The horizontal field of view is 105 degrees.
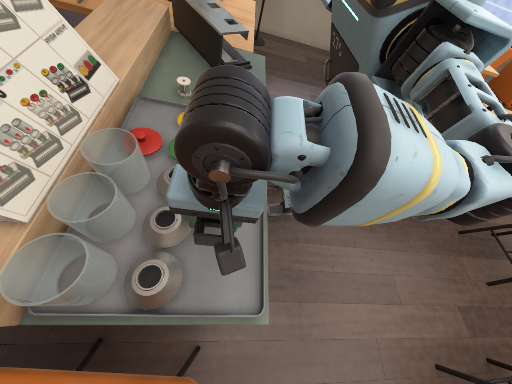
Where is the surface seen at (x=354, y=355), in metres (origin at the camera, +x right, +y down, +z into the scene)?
(0.551, 0.914, 1.092)

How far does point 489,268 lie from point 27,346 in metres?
3.02

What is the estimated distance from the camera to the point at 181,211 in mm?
241

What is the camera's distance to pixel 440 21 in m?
0.39

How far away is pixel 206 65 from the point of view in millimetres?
827

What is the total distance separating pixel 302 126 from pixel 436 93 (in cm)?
35.6

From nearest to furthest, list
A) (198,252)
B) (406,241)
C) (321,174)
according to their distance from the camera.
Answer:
(321,174) < (198,252) < (406,241)

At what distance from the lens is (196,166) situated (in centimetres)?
14.0

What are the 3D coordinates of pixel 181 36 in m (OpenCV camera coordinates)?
(-0.341, -0.712, 0.894)

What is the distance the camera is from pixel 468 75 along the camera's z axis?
1.024 feet

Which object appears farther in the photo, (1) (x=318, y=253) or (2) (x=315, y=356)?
(1) (x=318, y=253)

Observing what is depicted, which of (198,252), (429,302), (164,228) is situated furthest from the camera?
(429,302)

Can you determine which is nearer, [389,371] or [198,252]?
[198,252]

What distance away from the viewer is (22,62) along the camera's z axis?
1.148 feet

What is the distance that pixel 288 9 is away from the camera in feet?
8.65

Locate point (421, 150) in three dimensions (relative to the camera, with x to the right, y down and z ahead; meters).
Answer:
(0.106, -0.026, 0.125)

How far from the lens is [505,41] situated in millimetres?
361

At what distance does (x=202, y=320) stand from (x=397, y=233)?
5.684 feet

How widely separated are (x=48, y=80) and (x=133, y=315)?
1.581ft

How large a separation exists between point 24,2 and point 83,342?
1200 millimetres

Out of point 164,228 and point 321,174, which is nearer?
point 321,174

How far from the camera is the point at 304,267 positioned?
4.177 feet

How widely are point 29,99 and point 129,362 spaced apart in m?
1.08
